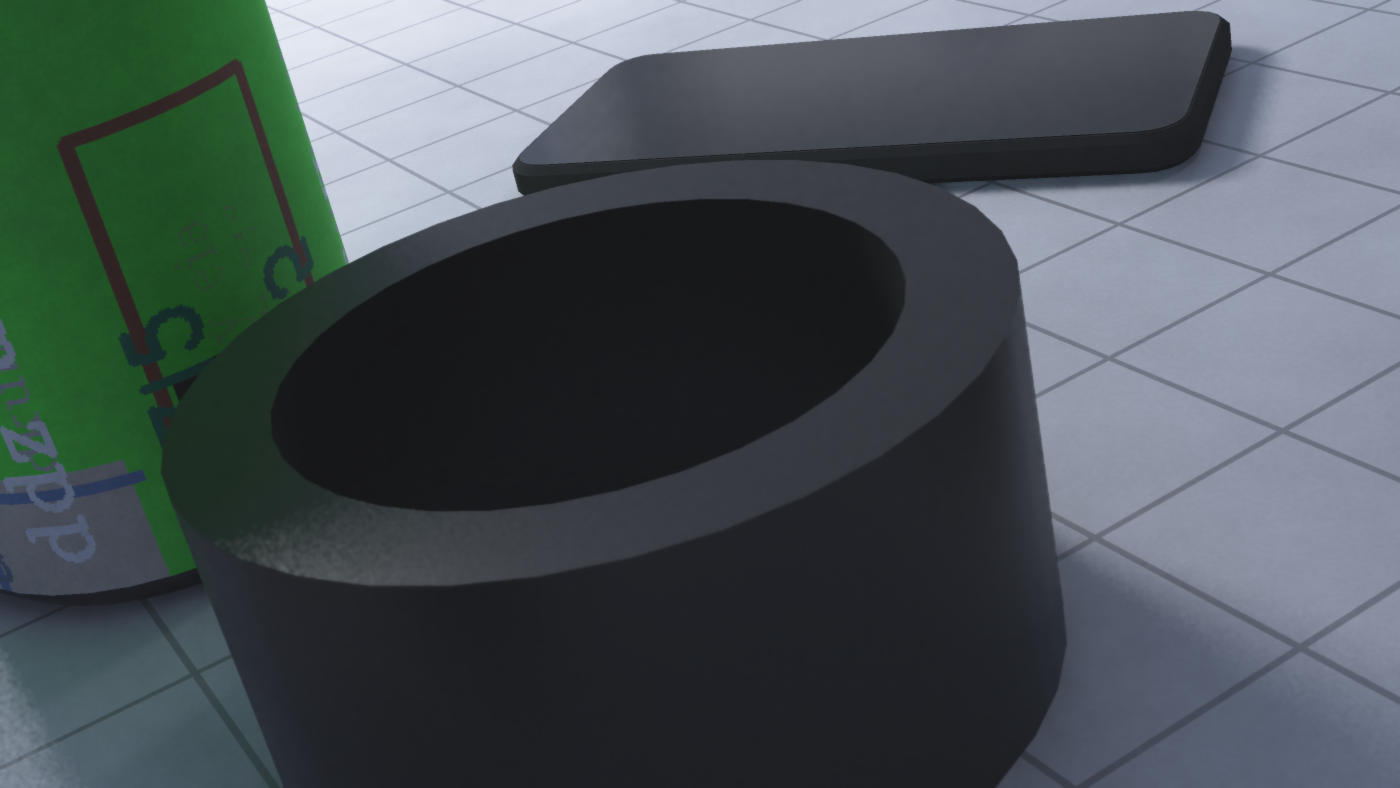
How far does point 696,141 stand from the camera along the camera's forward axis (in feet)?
1.259

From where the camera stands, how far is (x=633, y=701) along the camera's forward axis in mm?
180

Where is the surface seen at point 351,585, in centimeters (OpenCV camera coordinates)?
(-3.4, 1.9, 17.8)

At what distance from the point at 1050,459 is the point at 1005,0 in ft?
0.712

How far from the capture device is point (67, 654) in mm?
271

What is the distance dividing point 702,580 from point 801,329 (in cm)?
8.0

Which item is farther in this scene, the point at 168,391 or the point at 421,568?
the point at 168,391

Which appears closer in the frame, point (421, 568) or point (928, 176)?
point (421, 568)

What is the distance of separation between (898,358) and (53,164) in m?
0.121

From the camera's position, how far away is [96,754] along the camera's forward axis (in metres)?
0.247

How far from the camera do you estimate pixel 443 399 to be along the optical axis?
0.253 metres

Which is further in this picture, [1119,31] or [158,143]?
[1119,31]

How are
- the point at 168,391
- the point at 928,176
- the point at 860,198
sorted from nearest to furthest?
the point at 860,198 < the point at 168,391 < the point at 928,176

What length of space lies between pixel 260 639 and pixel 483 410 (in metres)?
0.069

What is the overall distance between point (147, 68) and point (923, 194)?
0.106m

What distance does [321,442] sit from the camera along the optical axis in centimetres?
23.2

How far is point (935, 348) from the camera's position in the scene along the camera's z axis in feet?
0.644

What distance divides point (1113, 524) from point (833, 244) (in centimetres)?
5.4

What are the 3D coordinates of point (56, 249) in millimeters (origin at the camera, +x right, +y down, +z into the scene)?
(-87, -20, 250)

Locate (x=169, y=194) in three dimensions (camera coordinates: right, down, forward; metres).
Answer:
(-0.074, -0.028, 0.256)

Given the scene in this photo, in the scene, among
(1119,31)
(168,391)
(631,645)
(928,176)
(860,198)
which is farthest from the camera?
(1119,31)

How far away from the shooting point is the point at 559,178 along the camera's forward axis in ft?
1.274

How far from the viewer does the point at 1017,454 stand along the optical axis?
0.659 ft
